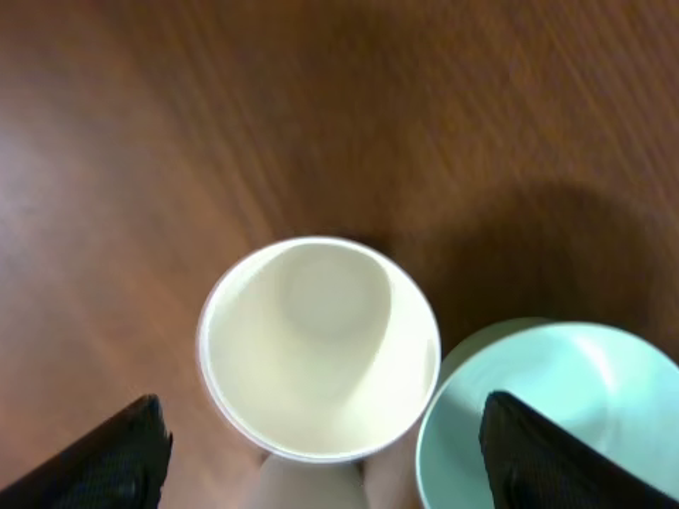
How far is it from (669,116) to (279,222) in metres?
0.193

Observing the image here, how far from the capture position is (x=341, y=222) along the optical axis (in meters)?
0.228

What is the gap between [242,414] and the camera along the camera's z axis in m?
0.149

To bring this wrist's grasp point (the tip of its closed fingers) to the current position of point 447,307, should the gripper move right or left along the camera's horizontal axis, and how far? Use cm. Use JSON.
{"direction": "right", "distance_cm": 5.7}

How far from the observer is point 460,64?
0.711 ft

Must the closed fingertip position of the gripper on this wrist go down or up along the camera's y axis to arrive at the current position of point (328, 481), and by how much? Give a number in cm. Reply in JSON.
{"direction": "down", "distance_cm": 7.2}

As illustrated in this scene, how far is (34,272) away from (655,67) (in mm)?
322

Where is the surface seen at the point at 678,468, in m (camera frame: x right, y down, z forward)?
(0.146, 0.093, 0.199)

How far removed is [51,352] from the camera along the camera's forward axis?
0.790 ft

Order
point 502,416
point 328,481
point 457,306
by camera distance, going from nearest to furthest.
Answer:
point 502,416, point 328,481, point 457,306

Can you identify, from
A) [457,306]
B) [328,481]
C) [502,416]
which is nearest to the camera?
[502,416]

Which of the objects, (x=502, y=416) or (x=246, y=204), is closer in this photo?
(x=502, y=416)

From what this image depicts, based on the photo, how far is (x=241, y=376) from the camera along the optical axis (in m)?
0.157

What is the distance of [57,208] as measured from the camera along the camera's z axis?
230 millimetres

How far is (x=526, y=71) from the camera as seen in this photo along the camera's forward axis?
217mm

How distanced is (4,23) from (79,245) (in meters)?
0.113

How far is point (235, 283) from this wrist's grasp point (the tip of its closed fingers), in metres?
0.065

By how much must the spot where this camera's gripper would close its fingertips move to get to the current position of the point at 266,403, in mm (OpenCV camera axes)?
(-23, 19, 67)

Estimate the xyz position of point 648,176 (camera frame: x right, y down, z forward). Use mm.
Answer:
(149, -38, 223)

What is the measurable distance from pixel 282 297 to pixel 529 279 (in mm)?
123

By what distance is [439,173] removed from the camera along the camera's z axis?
0.734 feet

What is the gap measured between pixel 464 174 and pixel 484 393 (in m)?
0.112

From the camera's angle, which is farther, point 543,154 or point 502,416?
point 543,154

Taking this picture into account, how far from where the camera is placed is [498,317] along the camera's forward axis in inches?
9.17

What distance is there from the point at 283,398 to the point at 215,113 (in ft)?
0.454

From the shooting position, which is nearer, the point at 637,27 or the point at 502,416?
the point at 502,416

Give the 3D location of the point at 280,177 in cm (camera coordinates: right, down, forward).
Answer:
(-2.9, -3.8, 22.6)
